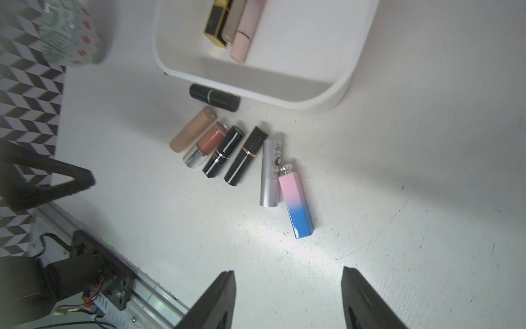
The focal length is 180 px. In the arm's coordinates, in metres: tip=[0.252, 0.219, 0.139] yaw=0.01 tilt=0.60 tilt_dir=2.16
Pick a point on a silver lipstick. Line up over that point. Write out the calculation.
Silver lipstick: pixel (269, 176)
Going straight down, the gripper lands at: (316, 221)
Offset right in the image ≈ -0.053 m
Offset up in the image ≈ 0.049 m
Image right, in the arm's axes = (cos(yaw), sin(yaw)) = (cos(0.01), sin(0.01)) = (1.000, 0.010)
Image up, in the arm's axes = (-sin(yaw), cos(yaw)) = (-0.010, 1.000)
Move = offset right × image right + offset up × image up = -0.053 × (1.000, 0.010) + 0.049 × (-0.010, 1.000) = (-0.053, 0.048) m
Target = tip + move = (0.252, 0.219) + (-0.053, 0.048) = (0.199, 0.267) m
Distance to move = √((-0.053)² + 0.048²) = 0.072 m
Lined up before moving (within 0.02 m)? 0.072 ≥ 0.02, so no
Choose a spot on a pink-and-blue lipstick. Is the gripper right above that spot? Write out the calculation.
Pink-and-blue lipstick: pixel (296, 208)
Going straight down, the gripper lands at: (316, 221)
Offset right in the image ≈ -0.020 m
Offset up in the image ≈ 0.016 m
Image right, in the arm's axes = (cos(yaw), sin(yaw)) = (cos(0.01), sin(0.01)) = (1.000, 0.010)
Image up, in the arm's axes = (-sin(yaw), cos(yaw)) = (-0.010, 1.000)
Move = offset right × image right + offset up × image up = -0.020 × (1.000, 0.010) + 0.016 × (-0.010, 1.000) = (-0.020, 0.016) m
Target = tip + move = (0.252, 0.219) + (-0.020, 0.016) = (0.232, 0.235) m
Distance to move = √((-0.020)² + 0.016²) = 0.026 m
Lined up (within 0.02 m)? 0.026 ≥ 0.02, so no
